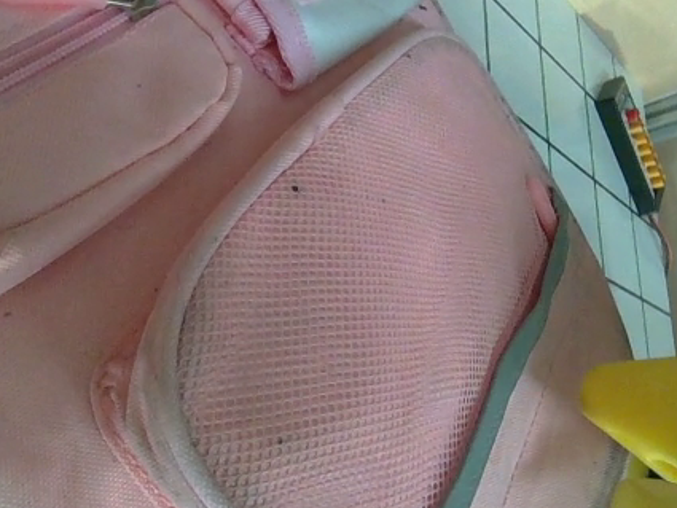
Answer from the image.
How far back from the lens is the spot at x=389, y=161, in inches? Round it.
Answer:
7
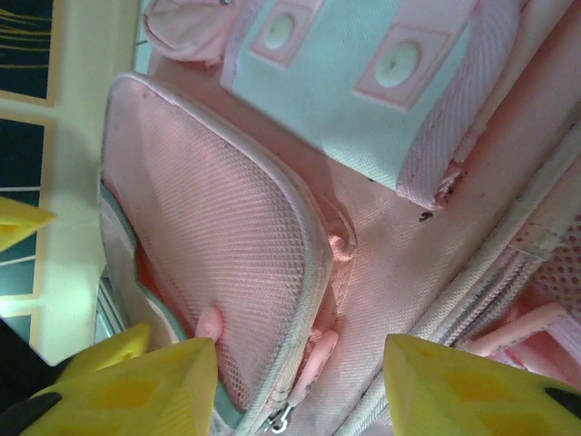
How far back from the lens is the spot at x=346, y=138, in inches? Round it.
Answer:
5
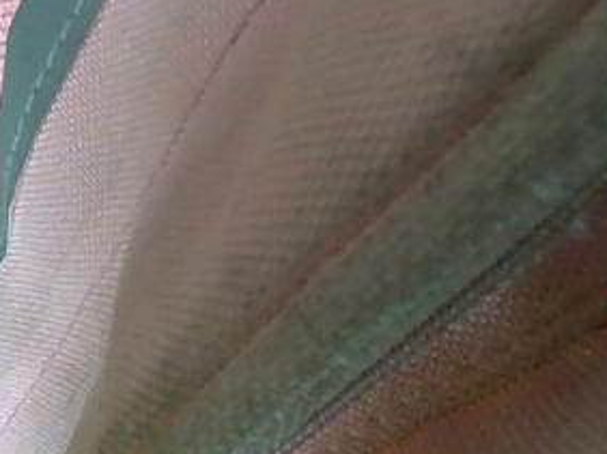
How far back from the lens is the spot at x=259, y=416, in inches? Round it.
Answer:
3
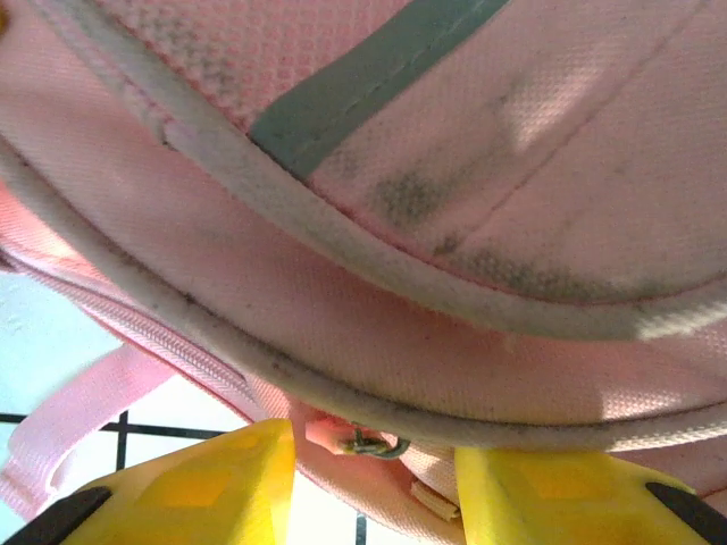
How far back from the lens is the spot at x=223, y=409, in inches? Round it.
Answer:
7
